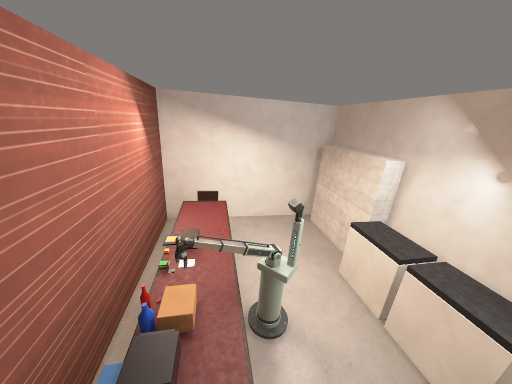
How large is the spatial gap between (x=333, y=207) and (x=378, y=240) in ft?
5.05

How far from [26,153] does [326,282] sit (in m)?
3.45

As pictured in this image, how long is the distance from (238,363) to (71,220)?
1569 millimetres

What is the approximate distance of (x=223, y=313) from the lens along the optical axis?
160.9 centimetres

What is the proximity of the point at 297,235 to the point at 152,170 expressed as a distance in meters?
2.80

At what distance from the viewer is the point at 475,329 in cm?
156.4

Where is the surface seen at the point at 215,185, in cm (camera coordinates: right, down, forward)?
(-92.8, -14.9, 454.6)

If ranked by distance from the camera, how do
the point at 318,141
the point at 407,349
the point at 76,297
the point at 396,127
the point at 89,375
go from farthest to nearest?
1. the point at 318,141
2. the point at 396,127
3. the point at 407,349
4. the point at 89,375
5. the point at 76,297

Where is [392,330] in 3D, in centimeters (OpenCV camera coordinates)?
(157.7, 160.0, 229.3)

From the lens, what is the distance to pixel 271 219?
4.89m

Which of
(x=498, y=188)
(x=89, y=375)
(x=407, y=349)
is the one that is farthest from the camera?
(x=407, y=349)

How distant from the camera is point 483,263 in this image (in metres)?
2.04

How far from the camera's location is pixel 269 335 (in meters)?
2.18

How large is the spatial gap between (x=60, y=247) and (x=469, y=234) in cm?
376.1

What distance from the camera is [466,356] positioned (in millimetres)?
1620

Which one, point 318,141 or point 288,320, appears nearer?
point 288,320

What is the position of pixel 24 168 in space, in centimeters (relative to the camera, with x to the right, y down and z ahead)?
(-130.7, -13.3, 112.1)

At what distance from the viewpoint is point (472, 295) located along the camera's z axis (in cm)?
176.7

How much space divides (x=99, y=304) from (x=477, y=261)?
12.507ft

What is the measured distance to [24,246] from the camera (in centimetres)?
112.0

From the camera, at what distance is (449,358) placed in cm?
173.7

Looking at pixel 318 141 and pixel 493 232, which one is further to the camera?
pixel 318 141

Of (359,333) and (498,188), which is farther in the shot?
(359,333)
